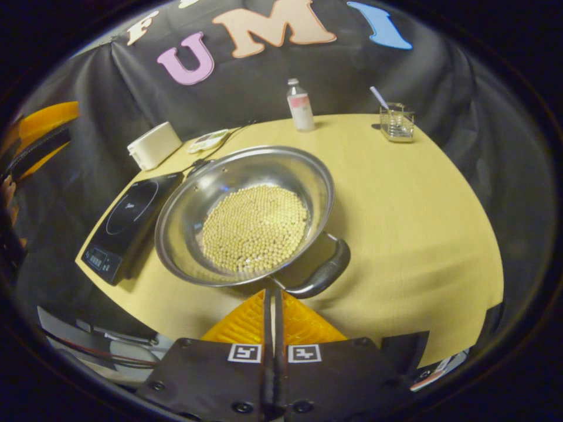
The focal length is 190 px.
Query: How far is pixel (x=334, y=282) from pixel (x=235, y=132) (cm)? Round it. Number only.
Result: 71
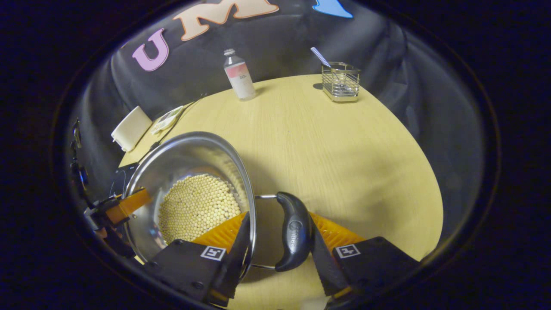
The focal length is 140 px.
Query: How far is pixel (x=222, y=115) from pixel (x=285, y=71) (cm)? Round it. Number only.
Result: 34
